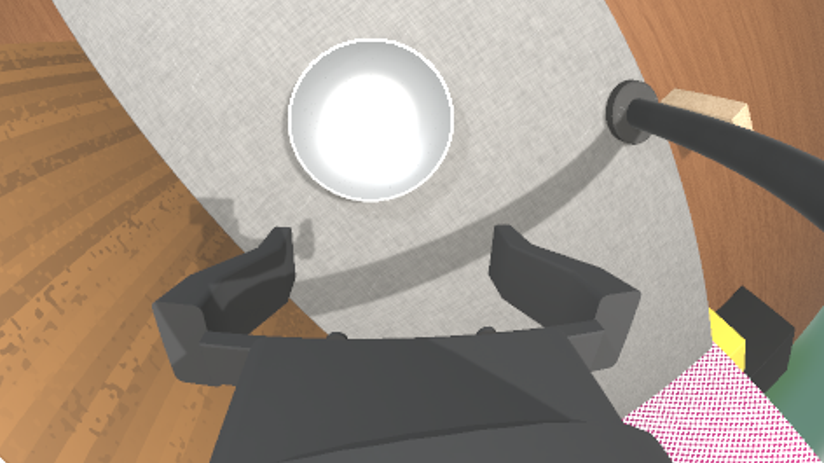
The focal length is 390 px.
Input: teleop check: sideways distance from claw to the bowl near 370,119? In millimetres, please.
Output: 6 millimeters to the left.
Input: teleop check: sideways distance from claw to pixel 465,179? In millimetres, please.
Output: 114 millimeters to the right.
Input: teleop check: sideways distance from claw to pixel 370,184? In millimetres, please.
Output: 6 millimeters to the left.
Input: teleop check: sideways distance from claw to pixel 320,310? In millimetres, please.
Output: 81 millimeters to the left.
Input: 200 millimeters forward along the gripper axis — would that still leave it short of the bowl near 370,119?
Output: yep
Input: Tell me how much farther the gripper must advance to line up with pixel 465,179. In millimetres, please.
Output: 334 millimeters or so.
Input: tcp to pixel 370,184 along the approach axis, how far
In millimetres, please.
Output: Around 312 millimeters forward.
